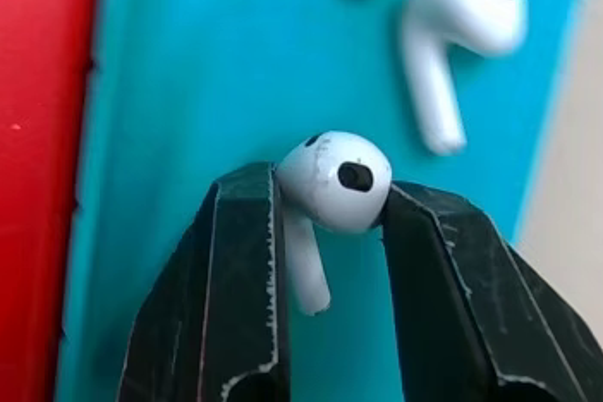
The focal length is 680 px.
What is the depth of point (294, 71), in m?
0.100
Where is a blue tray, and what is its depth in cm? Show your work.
Pixel: (236, 48)
Edges: (89, 97), (536, 151)
Apparent size = √((536 − 89)² + (151 − 97)²) = 450 px
True size ≈ 6.9 cm
Distance = focal length × true size / apparent size = 680 × 6.9 / 450 = 10.4 cm
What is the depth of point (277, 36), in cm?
9.8
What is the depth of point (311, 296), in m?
0.099
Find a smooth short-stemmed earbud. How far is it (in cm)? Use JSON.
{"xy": [466, 2], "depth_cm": 9.2}
